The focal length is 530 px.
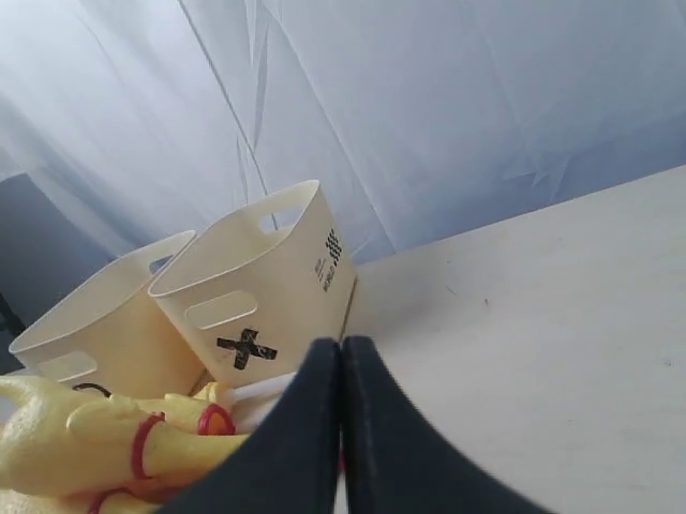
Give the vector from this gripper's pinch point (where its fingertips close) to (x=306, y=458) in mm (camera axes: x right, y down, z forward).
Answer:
(-4, -2, -49)

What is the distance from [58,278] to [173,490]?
934mm

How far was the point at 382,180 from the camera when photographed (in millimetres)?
830

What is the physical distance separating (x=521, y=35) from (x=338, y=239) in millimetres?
351

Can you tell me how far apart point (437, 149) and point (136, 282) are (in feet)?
1.648

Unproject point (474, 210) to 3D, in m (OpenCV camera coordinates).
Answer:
(0.205, -0.037, 0.818)

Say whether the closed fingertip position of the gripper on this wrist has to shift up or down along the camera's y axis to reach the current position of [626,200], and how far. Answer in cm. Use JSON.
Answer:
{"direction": "up", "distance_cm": 6.9}

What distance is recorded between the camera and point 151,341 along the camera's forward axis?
0.597 meters

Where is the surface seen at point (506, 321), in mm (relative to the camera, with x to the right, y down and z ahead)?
(153, 81, 492)

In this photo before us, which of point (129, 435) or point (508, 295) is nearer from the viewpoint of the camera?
point (129, 435)

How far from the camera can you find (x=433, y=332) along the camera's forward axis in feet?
1.734

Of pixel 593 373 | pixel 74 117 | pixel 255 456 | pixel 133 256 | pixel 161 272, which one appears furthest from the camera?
pixel 74 117

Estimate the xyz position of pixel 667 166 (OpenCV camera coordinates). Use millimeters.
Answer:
(436, -91, 714)

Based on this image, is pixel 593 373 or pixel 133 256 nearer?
pixel 593 373

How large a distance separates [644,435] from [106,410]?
387 mm

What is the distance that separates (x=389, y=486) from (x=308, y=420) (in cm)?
2.1

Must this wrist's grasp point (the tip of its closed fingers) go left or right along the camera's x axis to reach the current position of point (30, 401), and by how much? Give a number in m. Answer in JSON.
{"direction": "left", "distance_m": 0.251}

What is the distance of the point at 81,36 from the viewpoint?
34.08 inches

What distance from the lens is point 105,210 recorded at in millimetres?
1067

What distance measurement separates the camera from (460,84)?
73.1cm

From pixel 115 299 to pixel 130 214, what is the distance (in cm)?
30.9

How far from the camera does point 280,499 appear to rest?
0.061m

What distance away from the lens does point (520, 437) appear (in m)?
0.371

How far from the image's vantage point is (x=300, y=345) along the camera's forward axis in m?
0.554

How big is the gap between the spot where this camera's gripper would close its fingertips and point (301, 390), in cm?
3.0

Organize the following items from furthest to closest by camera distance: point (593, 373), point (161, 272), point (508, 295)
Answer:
1. point (161, 272)
2. point (508, 295)
3. point (593, 373)

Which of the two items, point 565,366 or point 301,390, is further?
point 565,366
